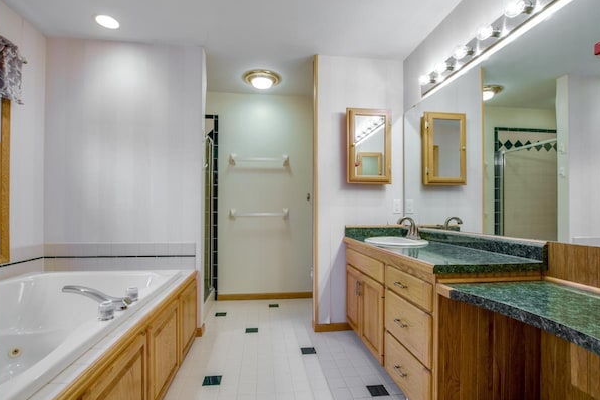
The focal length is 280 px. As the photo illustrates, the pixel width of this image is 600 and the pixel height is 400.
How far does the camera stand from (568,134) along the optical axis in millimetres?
1184

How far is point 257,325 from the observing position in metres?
2.51

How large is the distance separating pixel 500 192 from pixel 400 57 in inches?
62.5

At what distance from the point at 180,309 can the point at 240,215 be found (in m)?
1.44

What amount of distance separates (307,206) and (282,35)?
177 cm

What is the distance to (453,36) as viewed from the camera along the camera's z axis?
196 cm

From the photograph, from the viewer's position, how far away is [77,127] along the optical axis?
2244mm

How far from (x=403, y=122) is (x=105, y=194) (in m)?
2.60

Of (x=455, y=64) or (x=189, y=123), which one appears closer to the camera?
(x=455, y=64)

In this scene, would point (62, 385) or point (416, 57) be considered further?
point (416, 57)

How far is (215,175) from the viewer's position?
3.20 m

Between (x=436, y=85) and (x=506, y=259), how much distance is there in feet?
4.55

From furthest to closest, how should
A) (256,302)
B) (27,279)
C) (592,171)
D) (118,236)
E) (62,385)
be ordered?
1. (256,302)
2. (118,236)
3. (27,279)
4. (592,171)
5. (62,385)

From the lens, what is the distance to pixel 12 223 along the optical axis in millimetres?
1922

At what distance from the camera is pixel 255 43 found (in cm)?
229

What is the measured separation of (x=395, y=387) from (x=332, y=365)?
418 mm

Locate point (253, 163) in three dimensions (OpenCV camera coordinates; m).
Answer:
(-0.54, -0.42, 3.25)

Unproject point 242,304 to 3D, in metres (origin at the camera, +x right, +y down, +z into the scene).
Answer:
(-0.63, 1.15, 3.05)

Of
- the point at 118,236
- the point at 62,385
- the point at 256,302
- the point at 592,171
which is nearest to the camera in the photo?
the point at 62,385

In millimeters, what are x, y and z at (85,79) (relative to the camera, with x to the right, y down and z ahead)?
(-1721, -965, 2256)

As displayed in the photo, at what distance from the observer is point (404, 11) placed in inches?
76.2

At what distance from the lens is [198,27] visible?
2107 millimetres

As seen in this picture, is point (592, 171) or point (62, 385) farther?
point (592, 171)
